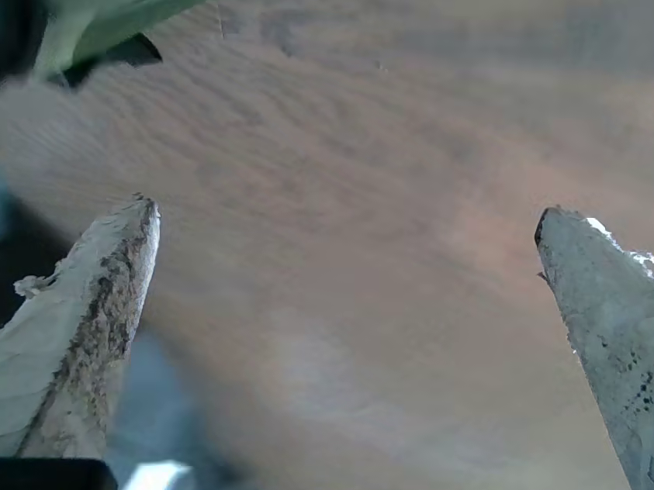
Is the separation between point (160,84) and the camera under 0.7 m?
yes
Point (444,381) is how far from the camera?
39.0 cm
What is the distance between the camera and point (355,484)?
56.7 cm
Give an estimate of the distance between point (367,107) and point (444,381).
22.3 cm
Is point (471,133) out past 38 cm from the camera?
no
